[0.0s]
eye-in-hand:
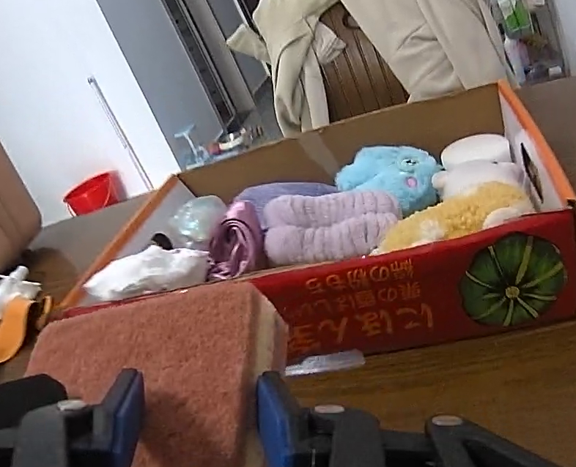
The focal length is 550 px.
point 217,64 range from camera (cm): 392.5
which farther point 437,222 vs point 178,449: point 437,222
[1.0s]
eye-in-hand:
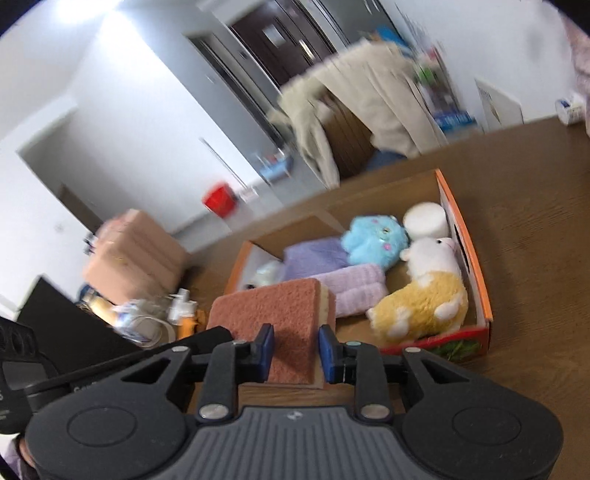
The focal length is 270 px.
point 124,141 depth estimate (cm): 247.3
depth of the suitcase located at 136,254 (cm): 56.9
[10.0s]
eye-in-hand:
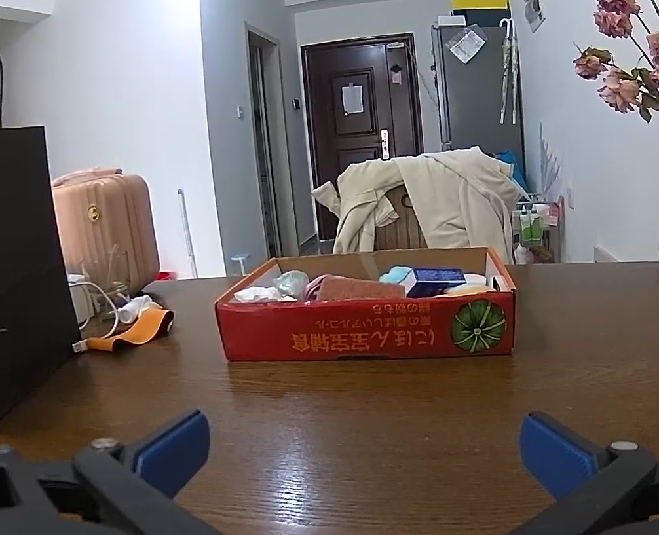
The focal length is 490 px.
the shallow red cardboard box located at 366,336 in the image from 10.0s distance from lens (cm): 49.6
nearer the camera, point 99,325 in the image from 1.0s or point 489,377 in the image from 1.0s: point 489,377 in the image from 1.0s
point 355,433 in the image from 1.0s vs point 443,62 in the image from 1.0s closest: point 355,433 in the image from 1.0s
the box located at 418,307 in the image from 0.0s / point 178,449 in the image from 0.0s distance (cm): 18.7
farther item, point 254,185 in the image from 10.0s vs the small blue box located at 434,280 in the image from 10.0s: point 254,185 in the image from 10.0s
